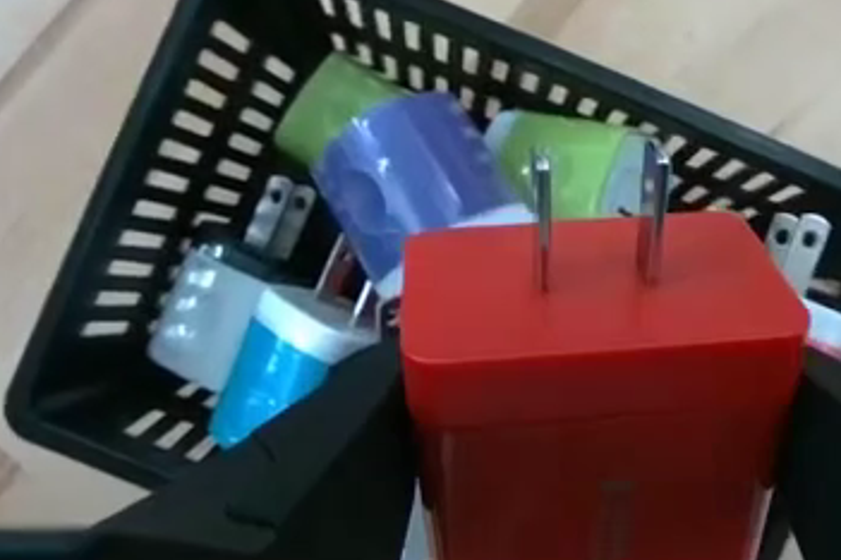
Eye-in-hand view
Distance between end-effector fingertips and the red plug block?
Around 1.1 inches.

